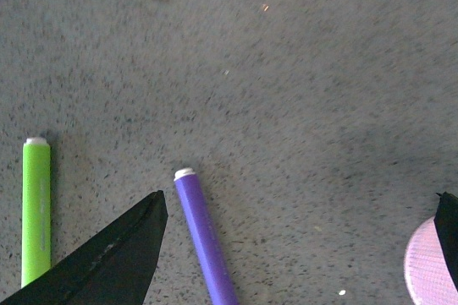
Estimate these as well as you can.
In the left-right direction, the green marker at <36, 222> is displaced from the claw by 15.5 cm left.
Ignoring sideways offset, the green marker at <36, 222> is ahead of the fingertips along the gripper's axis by 7.9 cm.
